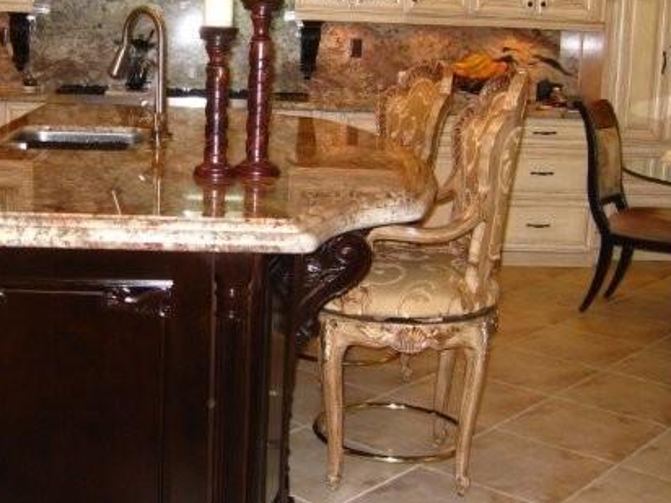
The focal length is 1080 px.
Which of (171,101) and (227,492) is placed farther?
(171,101)

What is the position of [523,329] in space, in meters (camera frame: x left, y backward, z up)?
(-0.82, -4.92, -0.34)

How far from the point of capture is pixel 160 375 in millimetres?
2140

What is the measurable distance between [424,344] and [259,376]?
858 mm

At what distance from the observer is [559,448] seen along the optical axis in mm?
3574

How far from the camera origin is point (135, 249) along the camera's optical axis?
2012mm

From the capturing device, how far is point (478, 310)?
302 cm

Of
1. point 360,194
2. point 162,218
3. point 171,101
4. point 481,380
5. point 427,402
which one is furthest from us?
point 171,101

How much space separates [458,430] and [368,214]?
1.20 meters

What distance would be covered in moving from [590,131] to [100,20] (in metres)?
2.86

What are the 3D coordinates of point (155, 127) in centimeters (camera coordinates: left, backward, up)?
(53, -313, 36)

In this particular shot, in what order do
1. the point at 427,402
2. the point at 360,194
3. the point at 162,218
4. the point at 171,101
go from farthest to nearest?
1. the point at 171,101
2. the point at 427,402
3. the point at 360,194
4. the point at 162,218

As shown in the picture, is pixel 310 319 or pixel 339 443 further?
pixel 339 443

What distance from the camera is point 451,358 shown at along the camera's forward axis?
3660mm

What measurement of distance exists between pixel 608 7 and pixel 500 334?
2.32 m

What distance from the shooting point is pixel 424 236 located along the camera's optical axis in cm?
290

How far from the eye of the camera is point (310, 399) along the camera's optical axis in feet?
12.7

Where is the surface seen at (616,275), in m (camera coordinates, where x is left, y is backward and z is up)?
(-1.34, -5.40, -0.11)

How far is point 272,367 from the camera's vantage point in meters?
2.36

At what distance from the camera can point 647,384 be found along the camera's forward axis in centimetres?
427

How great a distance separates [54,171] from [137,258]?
0.49 metres

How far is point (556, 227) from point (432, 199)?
3670mm

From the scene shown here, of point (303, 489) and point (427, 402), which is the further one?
point (427, 402)
